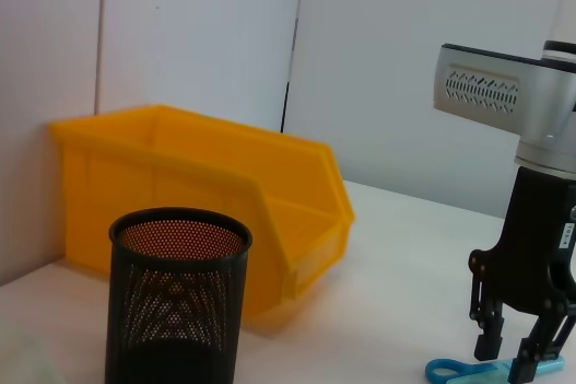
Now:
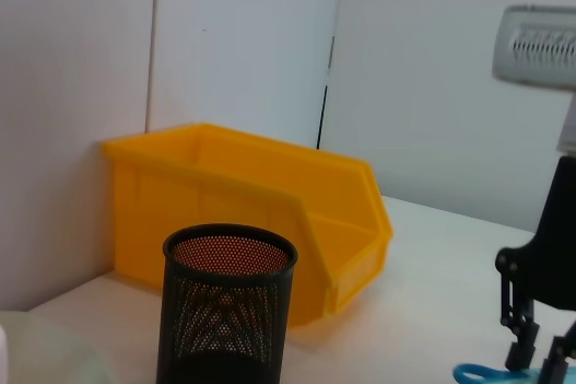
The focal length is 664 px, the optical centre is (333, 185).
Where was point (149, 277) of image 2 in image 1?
[101, 264]
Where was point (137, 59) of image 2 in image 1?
[86, 36]
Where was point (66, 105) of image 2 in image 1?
[9, 84]
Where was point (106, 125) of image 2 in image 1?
[54, 105]
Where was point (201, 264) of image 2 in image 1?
[152, 249]
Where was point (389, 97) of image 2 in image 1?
[354, 81]
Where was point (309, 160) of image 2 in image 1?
[270, 143]
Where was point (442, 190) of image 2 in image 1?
[407, 175]
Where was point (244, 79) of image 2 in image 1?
[203, 60]
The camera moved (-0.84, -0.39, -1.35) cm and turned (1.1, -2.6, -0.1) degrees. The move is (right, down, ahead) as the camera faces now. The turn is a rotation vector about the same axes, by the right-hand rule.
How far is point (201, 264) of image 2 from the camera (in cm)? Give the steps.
Match in image 1: (152, 249)
Lens distortion: small
With the camera's turn undone = (152, 249) rotated by (-1.1, 2.6, 0.1) degrees = (184, 261)
Parallax in x = 184 - 201 = -17 px
Pixels from centre = 184 - 333 = -149 px
Depth = (focal length * move right - pixels from centre * move ahead) / parallax = (664 * (-0.84) - (-149) * (-1.35)) / (-17) = (-557.76 - 201.15) / (-17) = -758.91 / (-17) = 44.6 cm
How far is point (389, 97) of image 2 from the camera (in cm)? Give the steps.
Match in image 1: (354, 81)
Lens distortion: small
With the camera's turn undone = (354, 81) rotated by (-1.1, 2.6, 0.1) degrees = (384, 94)
Parallax in x = 384 - 389 = -5 px, too small to triangulate
Depth by eye ≈ 94.1 cm
